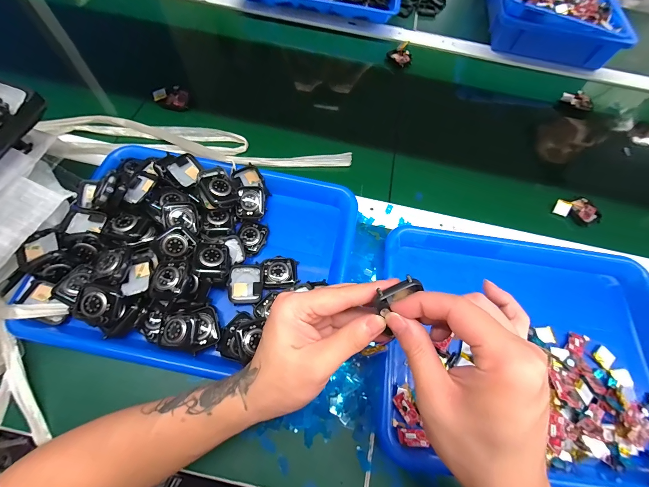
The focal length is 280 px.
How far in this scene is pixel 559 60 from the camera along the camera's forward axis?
55.4 cm

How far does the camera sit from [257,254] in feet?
1.148

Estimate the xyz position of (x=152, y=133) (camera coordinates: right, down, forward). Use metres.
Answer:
(-0.254, -0.163, 0.418)

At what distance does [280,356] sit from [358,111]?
104.8 centimetres

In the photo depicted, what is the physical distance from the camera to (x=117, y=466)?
20.2cm

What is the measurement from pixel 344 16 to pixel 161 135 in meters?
0.430

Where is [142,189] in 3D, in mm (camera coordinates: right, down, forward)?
(-221, -66, 344)

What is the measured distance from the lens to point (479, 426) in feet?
0.481

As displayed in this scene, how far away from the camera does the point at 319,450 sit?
0.279m

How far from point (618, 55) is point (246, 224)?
3.759ft

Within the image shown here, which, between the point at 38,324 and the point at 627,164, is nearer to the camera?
the point at 38,324

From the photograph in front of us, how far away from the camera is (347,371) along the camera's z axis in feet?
1.010

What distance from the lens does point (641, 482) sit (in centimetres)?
26.4

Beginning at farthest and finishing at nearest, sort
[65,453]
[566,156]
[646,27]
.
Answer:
[566,156] → [646,27] → [65,453]

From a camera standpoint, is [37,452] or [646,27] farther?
[646,27]

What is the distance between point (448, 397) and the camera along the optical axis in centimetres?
16.4

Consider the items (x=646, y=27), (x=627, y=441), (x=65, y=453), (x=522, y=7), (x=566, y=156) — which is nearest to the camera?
(x=65, y=453)

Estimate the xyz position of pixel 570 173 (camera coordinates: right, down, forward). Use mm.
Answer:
(1089, -308, 1247)

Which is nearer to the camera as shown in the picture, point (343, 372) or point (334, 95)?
point (343, 372)

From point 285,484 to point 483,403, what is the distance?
22.0cm

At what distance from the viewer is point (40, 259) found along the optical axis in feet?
0.947

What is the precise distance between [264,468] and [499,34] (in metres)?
0.788

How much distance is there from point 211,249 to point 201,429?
0.561 feet
